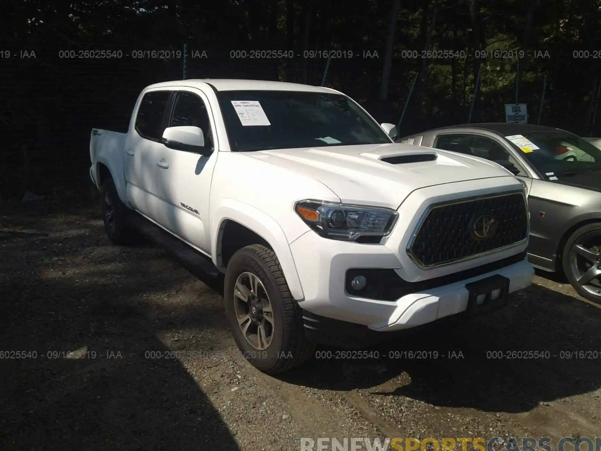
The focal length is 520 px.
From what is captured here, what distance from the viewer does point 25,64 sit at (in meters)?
8.38

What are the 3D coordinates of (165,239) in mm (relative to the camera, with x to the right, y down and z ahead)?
(-1227, 125, 4766)

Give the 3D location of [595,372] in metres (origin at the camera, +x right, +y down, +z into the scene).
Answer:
(2.05, 1.02, 3.57)

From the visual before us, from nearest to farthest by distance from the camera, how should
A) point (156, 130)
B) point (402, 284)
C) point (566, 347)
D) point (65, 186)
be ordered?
1. point (402, 284)
2. point (566, 347)
3. point (156, 130)
4. point (65, 186)

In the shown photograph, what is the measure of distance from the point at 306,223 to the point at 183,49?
6.86m

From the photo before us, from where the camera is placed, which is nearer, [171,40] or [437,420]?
[437,420]

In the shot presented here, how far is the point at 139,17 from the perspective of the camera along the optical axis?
12.8 m

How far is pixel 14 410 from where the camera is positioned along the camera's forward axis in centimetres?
308

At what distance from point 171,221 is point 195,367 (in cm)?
147

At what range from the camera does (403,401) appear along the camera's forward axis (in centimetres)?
322

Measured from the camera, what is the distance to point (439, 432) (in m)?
2.92

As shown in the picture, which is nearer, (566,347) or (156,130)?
(566,347)

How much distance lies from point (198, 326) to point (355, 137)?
6.61 ft

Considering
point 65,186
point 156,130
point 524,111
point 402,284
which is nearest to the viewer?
point 402,284

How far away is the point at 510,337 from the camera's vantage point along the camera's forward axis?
13.2 feet

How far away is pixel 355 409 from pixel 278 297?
838 mm

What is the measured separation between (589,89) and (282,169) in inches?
727

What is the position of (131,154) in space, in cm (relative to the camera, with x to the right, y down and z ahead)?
(-171, -71, 530)

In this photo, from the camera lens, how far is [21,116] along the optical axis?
846cm

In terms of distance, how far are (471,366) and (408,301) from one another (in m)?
1.19

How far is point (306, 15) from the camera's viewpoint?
14475mm

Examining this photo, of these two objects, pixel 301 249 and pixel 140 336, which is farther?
pixel 140 336

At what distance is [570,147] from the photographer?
5696mm
